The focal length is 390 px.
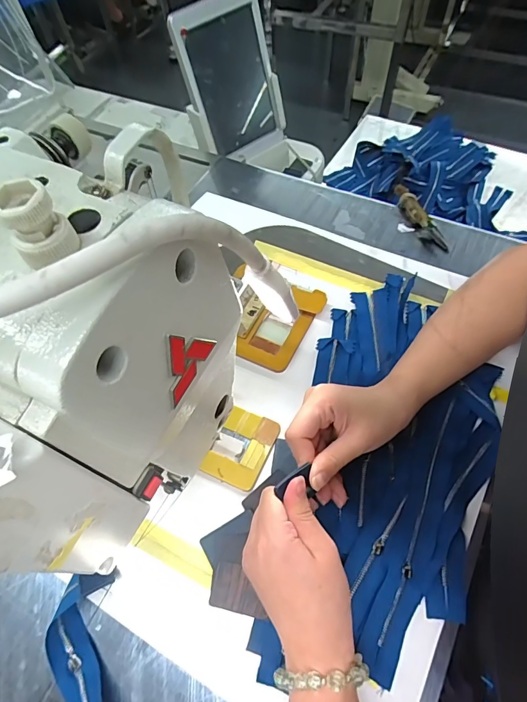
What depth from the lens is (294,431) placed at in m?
0.29

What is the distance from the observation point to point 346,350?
1.355 feet

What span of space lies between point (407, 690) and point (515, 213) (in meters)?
0.93

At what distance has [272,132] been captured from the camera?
2.444 feet

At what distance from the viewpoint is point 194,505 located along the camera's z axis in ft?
1.11

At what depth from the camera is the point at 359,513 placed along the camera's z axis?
0.32 meters

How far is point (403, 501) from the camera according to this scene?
1.052 feet

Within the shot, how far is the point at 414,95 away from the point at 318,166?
177.2 cm

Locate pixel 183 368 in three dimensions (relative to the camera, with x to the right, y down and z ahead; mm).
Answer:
(-37, 9, 180)

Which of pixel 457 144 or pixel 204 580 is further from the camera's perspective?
pixel 457 144

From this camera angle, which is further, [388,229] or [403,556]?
[388,229]

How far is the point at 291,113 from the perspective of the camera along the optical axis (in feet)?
6.70

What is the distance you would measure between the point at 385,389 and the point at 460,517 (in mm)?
126

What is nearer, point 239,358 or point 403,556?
point 403,556

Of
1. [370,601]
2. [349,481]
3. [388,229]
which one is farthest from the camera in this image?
[388,229]

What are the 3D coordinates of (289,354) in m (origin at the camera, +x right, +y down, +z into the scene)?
(0.027, 0.007, 0.417)

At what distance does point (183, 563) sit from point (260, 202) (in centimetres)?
44.4

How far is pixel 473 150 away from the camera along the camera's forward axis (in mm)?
951

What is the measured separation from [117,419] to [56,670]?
26.8 centimetres

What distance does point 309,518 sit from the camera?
0.26 metres

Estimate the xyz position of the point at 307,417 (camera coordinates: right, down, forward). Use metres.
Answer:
(0.033, 0.051, 0.294)

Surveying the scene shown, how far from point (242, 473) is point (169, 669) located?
15.9 cm

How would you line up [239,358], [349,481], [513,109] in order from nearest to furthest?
[349,481] < [239,358] < [513,109]
